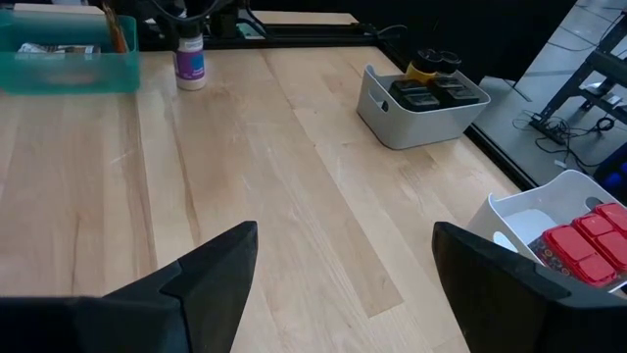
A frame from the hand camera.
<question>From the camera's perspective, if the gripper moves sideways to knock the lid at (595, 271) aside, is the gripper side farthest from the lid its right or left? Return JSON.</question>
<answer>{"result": "left"}</answer>
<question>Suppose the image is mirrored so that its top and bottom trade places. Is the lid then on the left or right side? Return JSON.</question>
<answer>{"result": "right"}</answer>
